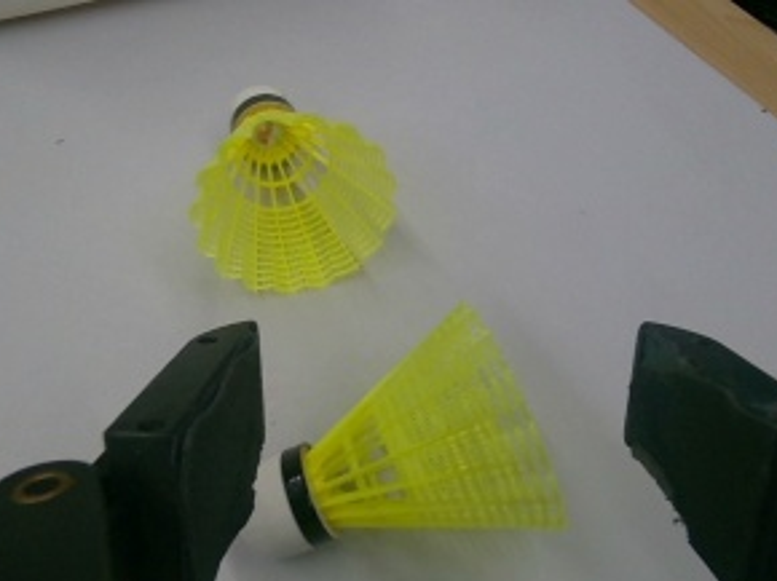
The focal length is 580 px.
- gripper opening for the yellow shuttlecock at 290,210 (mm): 62
